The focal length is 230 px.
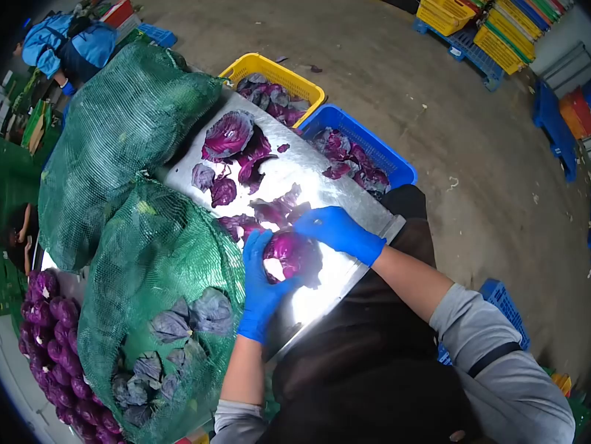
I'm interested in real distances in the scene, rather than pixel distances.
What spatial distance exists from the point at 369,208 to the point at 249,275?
291 millimetres

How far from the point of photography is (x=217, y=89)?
1.548 ft

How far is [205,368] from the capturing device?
1.260ft

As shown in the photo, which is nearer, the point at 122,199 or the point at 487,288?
the point at 122,199

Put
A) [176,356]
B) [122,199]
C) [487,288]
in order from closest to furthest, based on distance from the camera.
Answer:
1. [122,199]
2. [176,356]
3. [487,288]

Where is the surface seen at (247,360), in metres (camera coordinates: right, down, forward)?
(-0.083, 0.228, 0.323)

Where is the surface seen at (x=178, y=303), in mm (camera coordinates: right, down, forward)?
(-289, 198, 481)

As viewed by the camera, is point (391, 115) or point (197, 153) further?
point (391, 115)

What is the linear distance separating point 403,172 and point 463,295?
0.99 metres

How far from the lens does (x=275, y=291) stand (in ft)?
1.17

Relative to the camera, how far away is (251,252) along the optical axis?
380mm

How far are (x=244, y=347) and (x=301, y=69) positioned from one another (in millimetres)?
1759

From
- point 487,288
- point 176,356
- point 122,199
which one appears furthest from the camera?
point 487,288

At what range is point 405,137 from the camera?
1.38 meters

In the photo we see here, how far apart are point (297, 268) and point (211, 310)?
0.863 ft

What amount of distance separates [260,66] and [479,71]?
93.65 inches

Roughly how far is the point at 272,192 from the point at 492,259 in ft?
6.41

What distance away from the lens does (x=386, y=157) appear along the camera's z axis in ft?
3.69

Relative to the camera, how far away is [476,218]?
4.430 ft

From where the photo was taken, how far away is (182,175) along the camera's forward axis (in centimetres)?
52.3

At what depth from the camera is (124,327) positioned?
391 millimetres

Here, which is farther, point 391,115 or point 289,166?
point 391,115

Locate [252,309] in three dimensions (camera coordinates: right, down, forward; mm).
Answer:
(-73, 144, 353)
